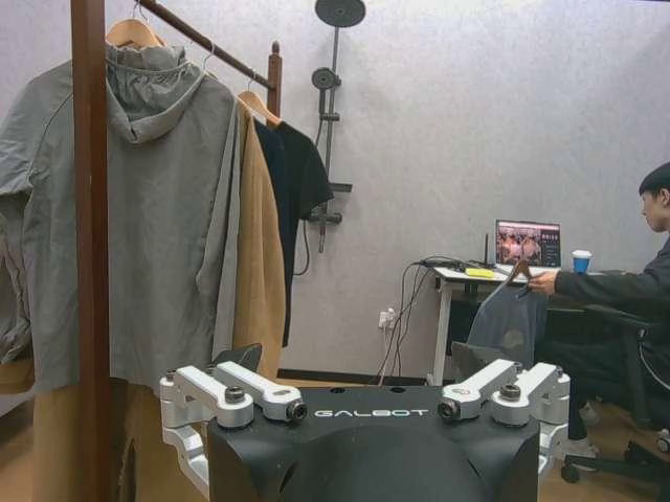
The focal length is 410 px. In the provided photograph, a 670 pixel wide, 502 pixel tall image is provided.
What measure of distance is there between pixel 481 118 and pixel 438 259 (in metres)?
0.792

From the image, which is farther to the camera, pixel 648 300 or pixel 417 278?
pixel 417 278

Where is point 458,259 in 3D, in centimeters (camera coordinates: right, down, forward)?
(66.9, 1.8, 228.5)

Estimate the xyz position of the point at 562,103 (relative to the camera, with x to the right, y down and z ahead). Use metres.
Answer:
(1.206, -0.824, 2.191)

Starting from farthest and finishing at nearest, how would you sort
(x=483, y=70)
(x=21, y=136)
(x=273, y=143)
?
(x=483, y=70) > (x=273, y=143) > (x=21, y=136)

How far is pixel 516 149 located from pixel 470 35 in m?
0.647

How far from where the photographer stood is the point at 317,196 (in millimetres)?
1186

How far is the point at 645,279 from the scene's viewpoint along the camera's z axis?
4.458 ft

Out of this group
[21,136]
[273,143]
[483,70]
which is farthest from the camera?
[483,70]

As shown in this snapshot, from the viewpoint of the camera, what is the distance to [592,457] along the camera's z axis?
1600 mm

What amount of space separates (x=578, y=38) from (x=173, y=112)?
7.479ft

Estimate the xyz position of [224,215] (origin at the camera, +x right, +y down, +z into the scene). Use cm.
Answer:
(-21.8, -7.9, 79.9)

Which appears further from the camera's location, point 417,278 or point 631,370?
point 417,278

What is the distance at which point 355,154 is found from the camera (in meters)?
2.230

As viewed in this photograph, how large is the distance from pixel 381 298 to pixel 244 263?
154.9 centimetres

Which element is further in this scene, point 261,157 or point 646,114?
point 646,114

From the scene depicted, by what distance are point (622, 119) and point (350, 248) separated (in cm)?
162.0

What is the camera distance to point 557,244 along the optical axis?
2.099 metres

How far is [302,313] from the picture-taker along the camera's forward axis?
233.3 cm

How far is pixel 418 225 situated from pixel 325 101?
81.9 centimetres

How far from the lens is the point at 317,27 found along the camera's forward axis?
2.155 meters

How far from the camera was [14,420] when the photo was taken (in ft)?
5.715

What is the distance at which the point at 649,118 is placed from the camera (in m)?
2.198
